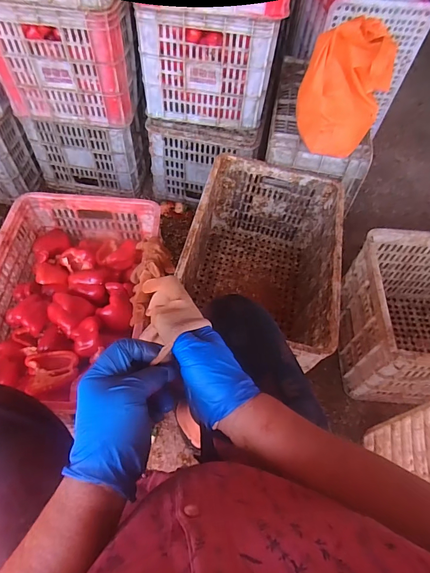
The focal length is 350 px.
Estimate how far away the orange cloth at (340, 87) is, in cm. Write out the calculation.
Endpoints: (370, 17), (319, 155)
Physical size ≈ 35.2 cm
Size in the image = √((370 − 319)² + (155 − 17)²) = 147 px
Distance = focal length × physical size ÷ size in the image = 350 × 35.2 ÷ 147 = 83.8 cm
